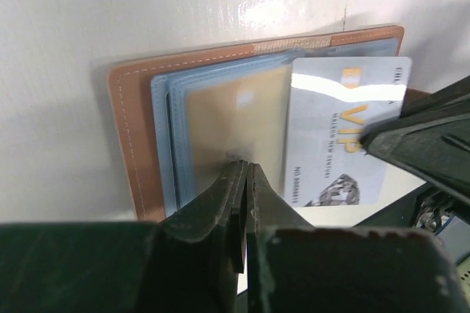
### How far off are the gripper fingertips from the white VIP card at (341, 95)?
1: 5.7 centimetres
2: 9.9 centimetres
1

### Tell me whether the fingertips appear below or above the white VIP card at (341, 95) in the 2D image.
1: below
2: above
1

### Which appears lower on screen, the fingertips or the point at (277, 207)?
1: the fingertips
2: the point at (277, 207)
2

